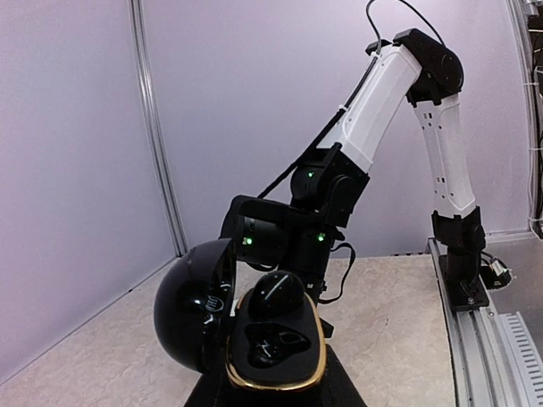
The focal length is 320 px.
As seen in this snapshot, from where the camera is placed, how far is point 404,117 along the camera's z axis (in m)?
0.672

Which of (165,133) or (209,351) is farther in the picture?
(165,133)

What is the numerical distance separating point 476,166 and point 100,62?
99.2cm

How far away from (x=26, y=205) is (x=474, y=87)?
101.6cm

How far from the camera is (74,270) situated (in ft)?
2.044

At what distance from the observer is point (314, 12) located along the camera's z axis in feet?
2.188

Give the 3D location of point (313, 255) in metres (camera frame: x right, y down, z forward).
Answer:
(0.047, 0.057, 0.342)

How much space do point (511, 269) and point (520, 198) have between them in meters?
0.229

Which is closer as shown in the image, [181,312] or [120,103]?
[181,312]

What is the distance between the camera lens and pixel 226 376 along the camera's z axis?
6.5 centimetres

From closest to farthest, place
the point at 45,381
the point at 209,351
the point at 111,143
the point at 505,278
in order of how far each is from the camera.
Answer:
the point at 209,351 < the point at 45,381 < the point at 505,278 < the point at 111,143

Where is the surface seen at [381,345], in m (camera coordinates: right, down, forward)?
(0.163, 0.209, 0.413)

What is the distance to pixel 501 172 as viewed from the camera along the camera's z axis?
61.6 cm

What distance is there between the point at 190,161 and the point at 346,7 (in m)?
0.602

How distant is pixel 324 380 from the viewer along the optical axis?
6.6cm

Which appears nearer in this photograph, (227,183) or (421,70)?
(421,70)

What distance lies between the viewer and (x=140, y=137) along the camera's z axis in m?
0.861

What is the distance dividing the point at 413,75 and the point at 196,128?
64.7 centimetres

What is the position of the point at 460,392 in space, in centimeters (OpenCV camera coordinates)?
(22.8, 22.7, 28.5)

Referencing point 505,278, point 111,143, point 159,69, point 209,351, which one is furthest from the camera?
point 159,69

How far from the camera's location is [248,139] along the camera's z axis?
0.821 metres

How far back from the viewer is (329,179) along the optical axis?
328mm

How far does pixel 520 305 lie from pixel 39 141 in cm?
97.8
